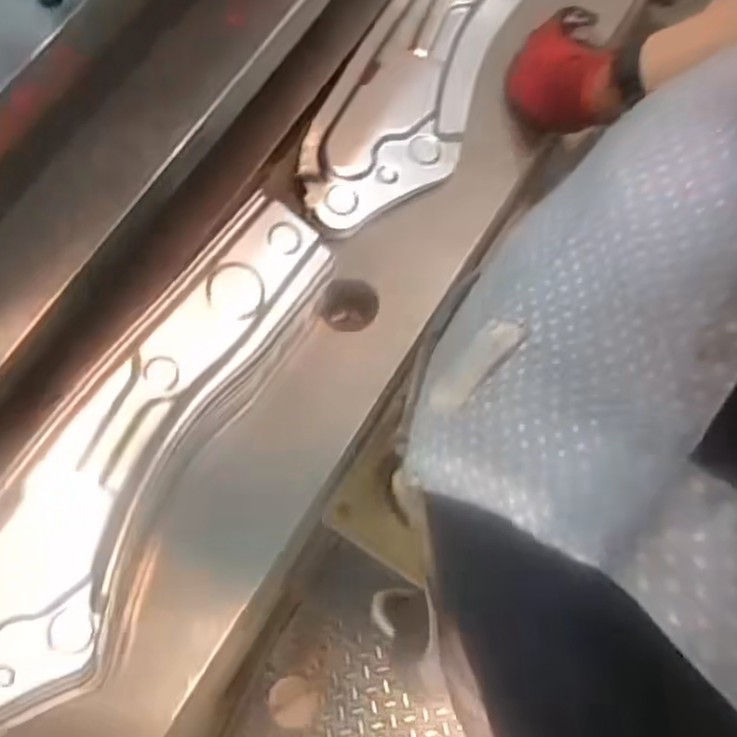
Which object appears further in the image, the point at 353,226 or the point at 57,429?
the point at 353,226

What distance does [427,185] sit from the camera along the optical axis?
623 mm

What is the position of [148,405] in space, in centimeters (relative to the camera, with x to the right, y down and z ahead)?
(-15.5, 2.5, 46.6)

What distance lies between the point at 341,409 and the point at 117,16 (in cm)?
38.0

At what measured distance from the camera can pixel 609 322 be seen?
9.73 inches

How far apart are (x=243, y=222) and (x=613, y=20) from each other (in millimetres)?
665

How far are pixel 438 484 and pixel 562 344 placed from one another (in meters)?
0.071

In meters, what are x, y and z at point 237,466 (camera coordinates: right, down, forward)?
(-0.122, 0.090, 0.620)

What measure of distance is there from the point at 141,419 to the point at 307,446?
0.672 ft

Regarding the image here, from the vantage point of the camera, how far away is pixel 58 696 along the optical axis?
0.444 meters

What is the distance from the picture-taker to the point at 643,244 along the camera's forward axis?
9.91 inches

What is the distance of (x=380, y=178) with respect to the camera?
616mm

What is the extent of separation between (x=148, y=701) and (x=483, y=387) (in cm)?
77.9

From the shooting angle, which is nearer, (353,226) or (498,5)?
(353,226)

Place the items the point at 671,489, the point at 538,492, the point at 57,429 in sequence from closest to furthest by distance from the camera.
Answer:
the point at 671,489 → the point at 538,492 → the point at 57,429

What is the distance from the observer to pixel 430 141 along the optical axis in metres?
0.634

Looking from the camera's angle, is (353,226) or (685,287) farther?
(353,226)

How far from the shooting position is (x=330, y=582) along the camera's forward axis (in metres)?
1.232

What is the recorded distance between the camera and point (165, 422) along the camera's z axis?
18.61 inches

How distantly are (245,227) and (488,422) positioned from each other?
12.28 inches

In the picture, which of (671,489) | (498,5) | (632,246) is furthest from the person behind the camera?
(498,5)

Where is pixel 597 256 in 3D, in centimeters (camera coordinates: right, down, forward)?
(8.5, -4.3, 26.7)

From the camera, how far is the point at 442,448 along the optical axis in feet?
0.901
